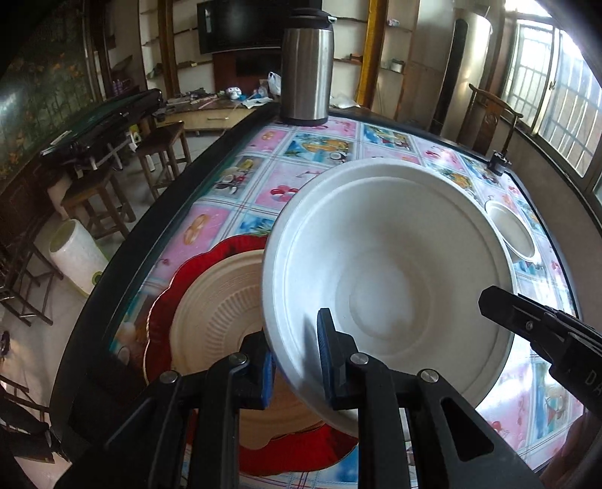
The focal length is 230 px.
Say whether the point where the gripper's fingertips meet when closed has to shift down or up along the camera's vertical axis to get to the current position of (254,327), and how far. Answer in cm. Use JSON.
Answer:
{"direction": "down", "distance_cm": 2.7}

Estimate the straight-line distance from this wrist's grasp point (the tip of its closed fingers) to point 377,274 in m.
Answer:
0.059

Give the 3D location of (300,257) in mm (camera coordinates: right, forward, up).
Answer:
(1, 119, -1)

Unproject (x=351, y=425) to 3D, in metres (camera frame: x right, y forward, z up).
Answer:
(0.020, 0.071, -0.066)

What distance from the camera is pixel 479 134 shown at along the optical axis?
1101 millimetres

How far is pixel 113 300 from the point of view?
20.5 cm

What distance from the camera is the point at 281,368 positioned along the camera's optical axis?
81mm

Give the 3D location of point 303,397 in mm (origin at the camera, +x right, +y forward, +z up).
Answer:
(2, 77, -55)

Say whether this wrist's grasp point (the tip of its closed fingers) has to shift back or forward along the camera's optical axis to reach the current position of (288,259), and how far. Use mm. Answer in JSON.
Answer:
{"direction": "back", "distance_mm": 22}

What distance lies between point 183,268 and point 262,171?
0.229m

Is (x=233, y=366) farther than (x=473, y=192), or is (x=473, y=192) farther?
(x=473, y=192)

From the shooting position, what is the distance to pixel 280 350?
0.276 ft

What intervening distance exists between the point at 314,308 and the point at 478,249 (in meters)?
0.114

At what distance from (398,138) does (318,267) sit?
0.537 meters

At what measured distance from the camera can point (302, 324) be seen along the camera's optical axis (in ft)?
0.356

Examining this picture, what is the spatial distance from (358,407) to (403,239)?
4.47 inches

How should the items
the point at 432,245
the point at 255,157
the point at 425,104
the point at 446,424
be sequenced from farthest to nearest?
the point at 425,104 > the point at 255,157 > the point at 432,245 > the point at 446,424

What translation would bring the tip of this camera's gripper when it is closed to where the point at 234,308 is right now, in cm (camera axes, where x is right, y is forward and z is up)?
(-5.5, 5.9, -1.1)

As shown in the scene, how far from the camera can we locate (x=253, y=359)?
0.079 m

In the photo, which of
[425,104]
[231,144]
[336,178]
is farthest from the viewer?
[425,104]

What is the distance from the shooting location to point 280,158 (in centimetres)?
38.9

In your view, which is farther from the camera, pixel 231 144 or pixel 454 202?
pixel 231 144

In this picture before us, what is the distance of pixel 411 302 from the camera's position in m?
0.144

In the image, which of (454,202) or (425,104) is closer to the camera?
(454,202)

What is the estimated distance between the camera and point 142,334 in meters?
0.186

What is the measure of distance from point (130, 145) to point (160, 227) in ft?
6.073

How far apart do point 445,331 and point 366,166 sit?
0.118 meters
